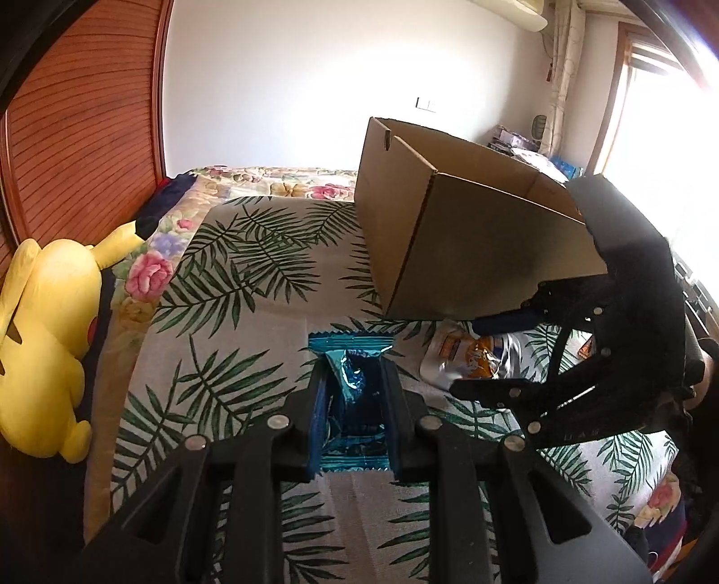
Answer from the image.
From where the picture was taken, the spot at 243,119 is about 1.466 meters away.
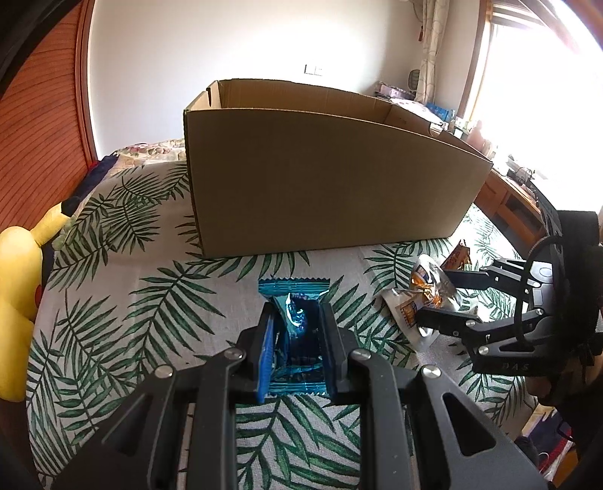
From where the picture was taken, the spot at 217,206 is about 0.148 meters away.
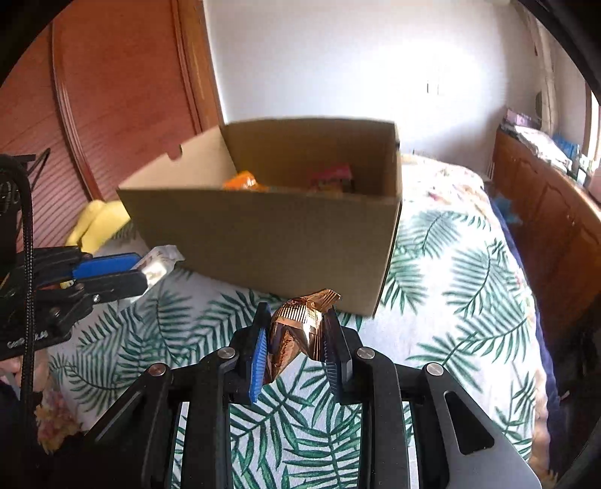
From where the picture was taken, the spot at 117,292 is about 0.108 meters away.
